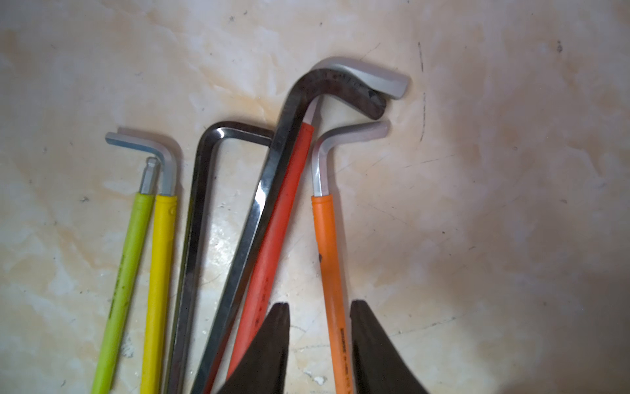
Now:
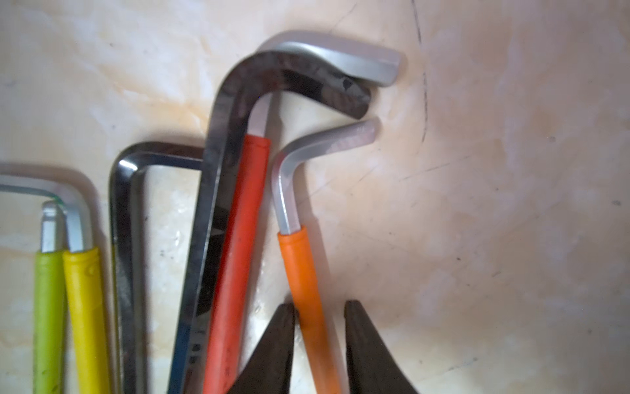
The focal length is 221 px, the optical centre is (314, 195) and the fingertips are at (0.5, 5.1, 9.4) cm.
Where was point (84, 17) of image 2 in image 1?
[196, 35]
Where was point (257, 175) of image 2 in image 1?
[303, 152]
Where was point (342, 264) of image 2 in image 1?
[355, 228]
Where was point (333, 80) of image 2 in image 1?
[363, 91]
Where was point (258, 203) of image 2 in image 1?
[300, 173]
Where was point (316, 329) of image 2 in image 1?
[333, 275]
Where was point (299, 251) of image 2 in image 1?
[326, 209]
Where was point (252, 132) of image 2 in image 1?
[305, 121]
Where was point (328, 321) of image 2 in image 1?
[341, 272]
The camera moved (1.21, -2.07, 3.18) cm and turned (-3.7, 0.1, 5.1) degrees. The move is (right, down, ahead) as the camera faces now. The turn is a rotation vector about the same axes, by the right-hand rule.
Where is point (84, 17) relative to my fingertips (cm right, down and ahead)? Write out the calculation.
Match in image 1: (196, 35)
Lens distortion: small
Corrected for the turn = (196, 35) rotated by (3.7, -0.1, -5.1) degrees = (175, 24)
Disparity in x = 175 - 84 = 91 px
Pixels from centre = 175 - 314 = -139 px
Depth = (focal length × move right - pixels from centre × move ahead) / disparity = (221 × 1.21 - (-139) × 3.18) / 91 = (267.41 - (-442.02)) / 91 = 709.43 / 91 = 7.8 cm
Right of the camera ≈ -8.2 cm
Down from the camera ≈ -5.9 cm
Offset = (right, down, depth) - fingertips = (-8.2, -5.9, 7.8) - (0.5, 5.1, 9.4) = (-8.7, -11.0, -1.6) cm
Between the fingers? no
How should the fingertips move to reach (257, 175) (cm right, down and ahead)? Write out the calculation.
Match in image 1: (303, 152)
Lens distortion: small
Corrected for the turn = (303, 152) rotated by (3.7, -0.1, -5.1) degrees = (298, 138)
Disparity in x = 298 - 257 = 41 px
Pixels from centre = 298 - 314 = -16 px
Depth = (focal length × move right - pixels from centre × move ahead) / disparity = (221 × 1.21 - (-16) × 3.18) / 41 = (267.41 - (-50.88)) / 41 = 318.29 / 41 = 7.8 cm
Right of the camera = (x - centre x) × depth / focal length = (257 - 314) × 7.8 / 221 = -2.0 cm
Down from the camera = (y - centre y) × depth / focal length = (175 - 195) × 7.8 / 221 = -0.7 cm
Offset = (right, down, depth) - fingertips = (-2.0, -0.7, 7.8) - (0.5, 5.1, 9.4) = (-2.5, -5.8, -1.6) cm
Between the fingers? no
